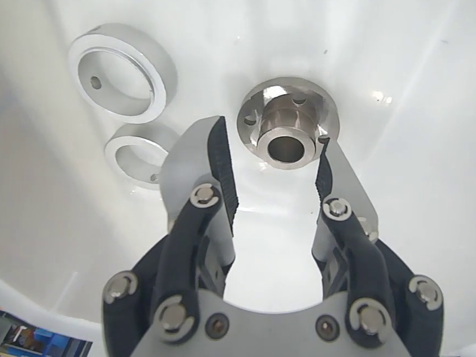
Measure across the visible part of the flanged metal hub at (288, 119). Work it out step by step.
Physical size ≈ 4.6 cm
Edges: (256, 155), (319, 86)
Size in pixels = √((319 − 256)² + (155 − 86)²) = 93 px
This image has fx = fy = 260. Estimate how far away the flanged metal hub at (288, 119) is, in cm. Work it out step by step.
Distance from the camera = focal length × physical size / size in pixels = 260 × 4.6 / 93 = 12.9 cm
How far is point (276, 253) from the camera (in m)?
0.26
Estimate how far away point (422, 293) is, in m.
0.07
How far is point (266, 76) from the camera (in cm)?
13.2
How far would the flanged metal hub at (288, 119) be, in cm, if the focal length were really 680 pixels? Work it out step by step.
Distance from the camera = focal length × physical size / size in pixels = 680 × 4.6 / 93 = 33.6 cm
